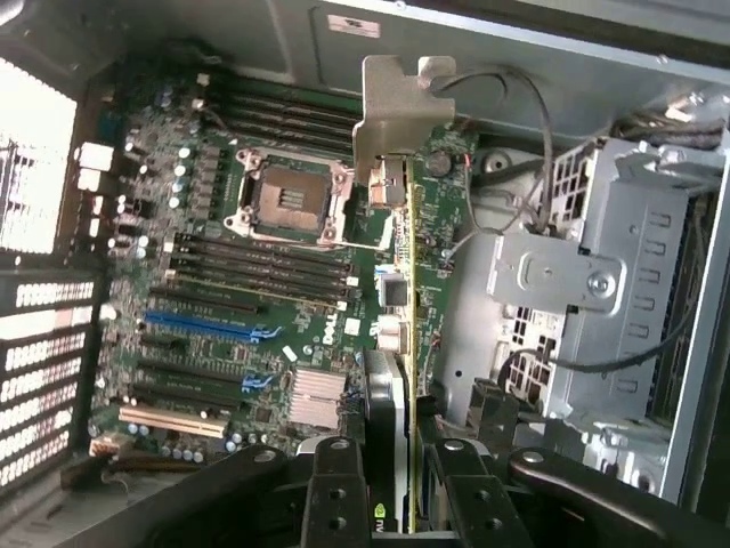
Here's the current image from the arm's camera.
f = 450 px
Report the depth value at the motherboard. approx. 37.1cm
Set the gripper width for the CPU socket: how wide is it? approx. 8.7cm
Distance, the motherboard seen at (257, 259) to the CPU socket seen at (288, 204)? approx. 5.2cm
